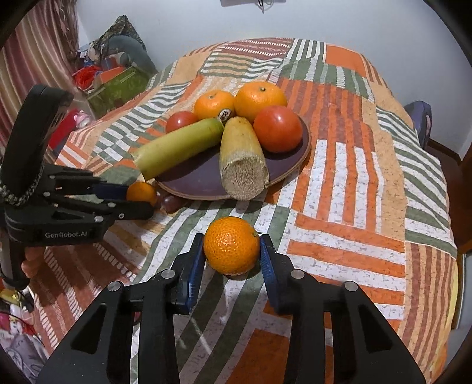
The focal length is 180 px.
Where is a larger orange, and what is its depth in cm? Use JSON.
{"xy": [232, 247], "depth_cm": 9.6}
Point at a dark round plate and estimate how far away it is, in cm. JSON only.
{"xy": [195, 179], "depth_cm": 18.7}
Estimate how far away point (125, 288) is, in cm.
6.6
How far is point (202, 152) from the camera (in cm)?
21.3
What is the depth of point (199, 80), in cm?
36.7
